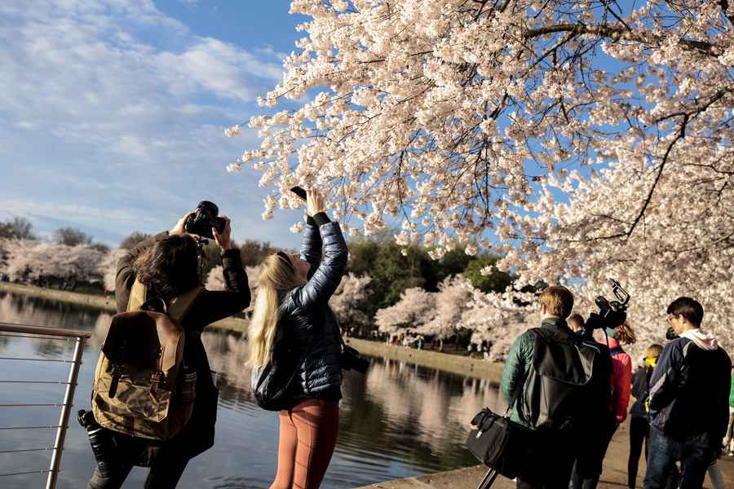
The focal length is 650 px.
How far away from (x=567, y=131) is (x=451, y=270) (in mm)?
45988

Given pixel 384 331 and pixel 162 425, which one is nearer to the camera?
pixel 162 425

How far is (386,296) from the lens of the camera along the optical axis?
5081 centimetres

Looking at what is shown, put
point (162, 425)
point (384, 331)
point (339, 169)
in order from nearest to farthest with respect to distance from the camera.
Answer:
1. point (162, 425)
2. point (339, 169)
3. point (384, 331)

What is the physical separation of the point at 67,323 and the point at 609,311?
25.7 metres

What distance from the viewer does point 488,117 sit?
18.8 feet

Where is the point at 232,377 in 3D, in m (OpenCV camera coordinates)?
(-3.22, 3.20, 15.73)

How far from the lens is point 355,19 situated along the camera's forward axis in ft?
19.7

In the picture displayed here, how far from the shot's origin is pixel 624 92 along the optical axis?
6.79 metres

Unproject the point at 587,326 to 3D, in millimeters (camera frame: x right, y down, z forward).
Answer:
(1338, 497, 3969)

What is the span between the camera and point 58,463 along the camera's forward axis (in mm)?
2992

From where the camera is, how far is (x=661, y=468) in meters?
3.82

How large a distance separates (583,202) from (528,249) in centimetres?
812

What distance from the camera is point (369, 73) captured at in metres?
6.18

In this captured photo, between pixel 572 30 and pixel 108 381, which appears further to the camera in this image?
pixel 572 30

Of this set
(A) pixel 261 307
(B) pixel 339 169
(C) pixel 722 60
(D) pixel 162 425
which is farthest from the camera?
(B) pixel 339 169

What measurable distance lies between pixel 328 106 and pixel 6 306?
106ft

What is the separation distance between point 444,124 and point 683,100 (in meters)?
3.06

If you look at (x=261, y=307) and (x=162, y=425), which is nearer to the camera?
(x=162, y=425)

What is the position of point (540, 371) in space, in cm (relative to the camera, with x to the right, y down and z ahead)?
(82, 60, 310)

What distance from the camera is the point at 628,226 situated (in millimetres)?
9227

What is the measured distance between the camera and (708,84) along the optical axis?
6.75m

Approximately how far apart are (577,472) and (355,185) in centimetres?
335
